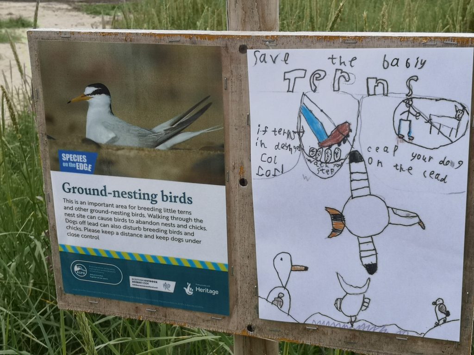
The left information poster at pixel (139, 171) is approximately 19.5 cm in width.
A ruler laid along the left information poster at pixel (139, 171) would read about 30.0 cm.
